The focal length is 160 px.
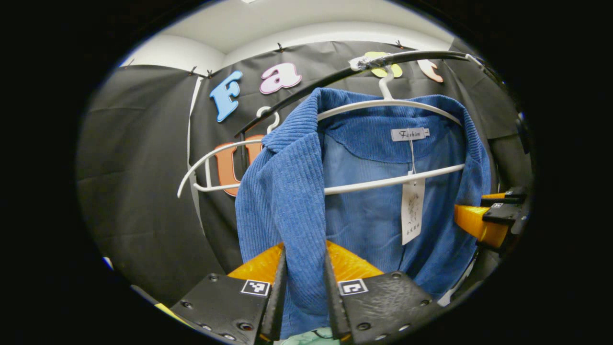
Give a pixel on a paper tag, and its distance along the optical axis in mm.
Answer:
(413, 211), 136 mm

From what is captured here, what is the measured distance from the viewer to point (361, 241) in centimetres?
14.5

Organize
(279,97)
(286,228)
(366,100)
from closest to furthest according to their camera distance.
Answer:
(286,228), (366,100), (279,97)

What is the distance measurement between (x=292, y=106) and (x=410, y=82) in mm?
593

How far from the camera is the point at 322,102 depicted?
0.428 ft

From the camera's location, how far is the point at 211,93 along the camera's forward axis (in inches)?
26.49

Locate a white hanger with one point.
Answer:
(383, 182)

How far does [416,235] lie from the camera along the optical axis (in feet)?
0.45

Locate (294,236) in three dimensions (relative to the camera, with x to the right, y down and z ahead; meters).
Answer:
(-0.008, 0.049, 0.101)

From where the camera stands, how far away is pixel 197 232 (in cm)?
58.1

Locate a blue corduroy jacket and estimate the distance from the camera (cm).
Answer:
(282,191), 10.5 cm

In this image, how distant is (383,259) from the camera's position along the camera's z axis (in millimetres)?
135

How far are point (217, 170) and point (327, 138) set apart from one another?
0.69 m

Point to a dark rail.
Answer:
[306, 93]

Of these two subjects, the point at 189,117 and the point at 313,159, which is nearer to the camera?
the point at 313,159

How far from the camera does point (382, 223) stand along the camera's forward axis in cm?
14.3

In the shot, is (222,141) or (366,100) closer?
(366,100)

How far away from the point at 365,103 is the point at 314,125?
0.227 feet

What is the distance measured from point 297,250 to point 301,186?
53mm

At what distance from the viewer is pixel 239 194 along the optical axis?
14.2cm

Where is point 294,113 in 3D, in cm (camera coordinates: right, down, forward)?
(-1.0, -5.9, 11.8)
